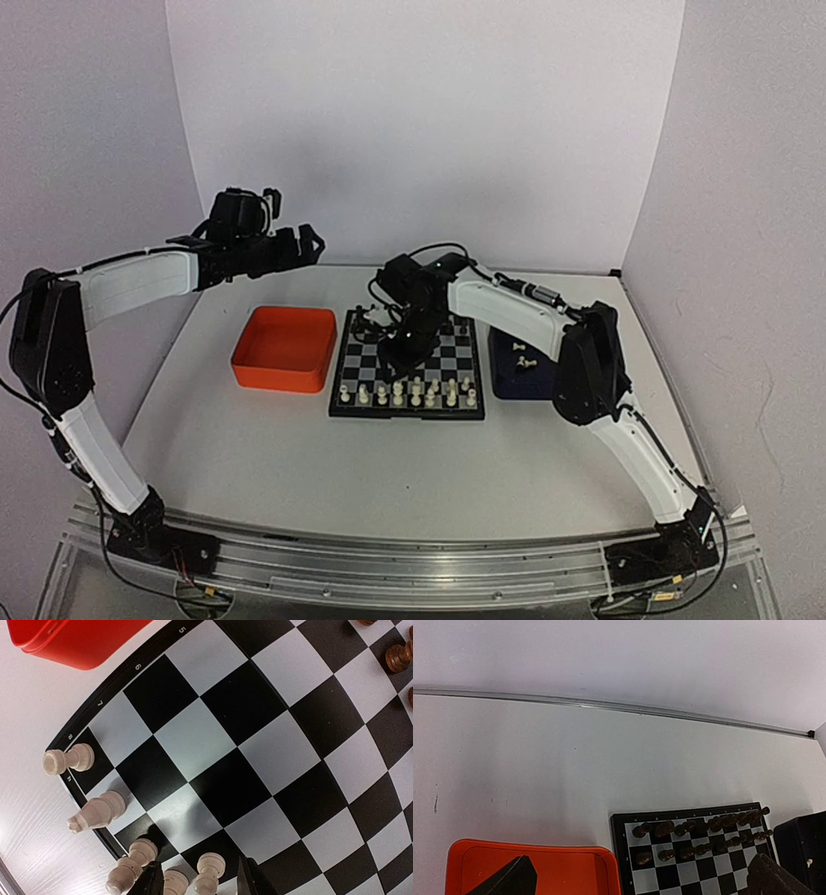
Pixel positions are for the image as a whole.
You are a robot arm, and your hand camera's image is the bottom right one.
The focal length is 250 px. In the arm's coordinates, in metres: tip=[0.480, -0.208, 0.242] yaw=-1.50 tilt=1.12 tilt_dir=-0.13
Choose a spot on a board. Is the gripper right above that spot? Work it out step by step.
Board: pixel (696, 886)
Where the gripper would land: (568, 892)
Gap right in the image ≈ 0.169 m
Gap up in the image ≈ 0.013 m
Image right, in the arm's axes = (cos(yaw), sin(yaw)) = (cos(-1.50), sin(-1.50)) = (0.071, -0.997)
Image up, in the arm's axes = (-sin(yaw), cos(yaw)) = (0.997, 0.071)
Move = gap right × image right + gap up × image up = 0.169 × (0.071, -0.997) + 0.013 × (0.997, 0.071) = (0.025, -0.168) m
New position = tip + move = (0.480, -0.208) + (0.025, -0.168) = (0.505, -0.376) m
Length of the move = √(0.025² + (-0.168)²) = 0.170 m
Lined up (within 0.02 m)? 0.170 ≥ 0.02, so no
